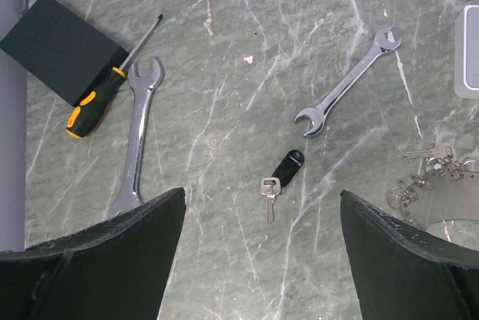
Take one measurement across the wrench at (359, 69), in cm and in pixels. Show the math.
True span ~ 13.8 cm
Edge pixels: (310, 121), (388, 40)
Apparent span = sqrt((388 - 310)**2 + (121 - 40)**2) = 112 px
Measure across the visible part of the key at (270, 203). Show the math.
True span ~ 5.2 cm
Edge pixels: (270, 177), (270, 223)
Apparent span = 223 - 177 = 46 px
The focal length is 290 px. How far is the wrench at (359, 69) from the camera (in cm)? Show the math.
Distance from the camera = focal length * true span / apparent span = 290 * 13.8 / 112 = 35.7 cm
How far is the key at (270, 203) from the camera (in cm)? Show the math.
Distance from the camera = focal length * true span / apparent span = 290 * 5.2 / 46 = 32.8 cm
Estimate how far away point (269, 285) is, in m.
0.315
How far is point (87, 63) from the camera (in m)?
0.371
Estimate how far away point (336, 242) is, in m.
0.315
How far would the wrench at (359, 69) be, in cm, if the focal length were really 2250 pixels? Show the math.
Distance from the camera = focal length * true span / apparent span = 2250 * 13.8 / 112 = 277.2 cm
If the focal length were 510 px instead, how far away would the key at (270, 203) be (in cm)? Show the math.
Distance from the camera = focal length * true span / apparent span = 510 * 5.2 / 46 = 57.7 cm
